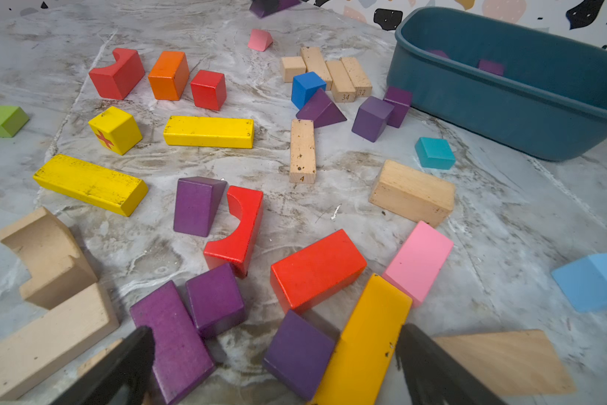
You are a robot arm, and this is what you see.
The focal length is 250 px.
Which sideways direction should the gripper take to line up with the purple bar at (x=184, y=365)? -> left
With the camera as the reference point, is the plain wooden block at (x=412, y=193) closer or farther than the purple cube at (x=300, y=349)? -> farther
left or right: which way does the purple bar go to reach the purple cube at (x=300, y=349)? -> right
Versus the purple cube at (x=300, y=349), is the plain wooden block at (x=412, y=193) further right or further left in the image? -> right
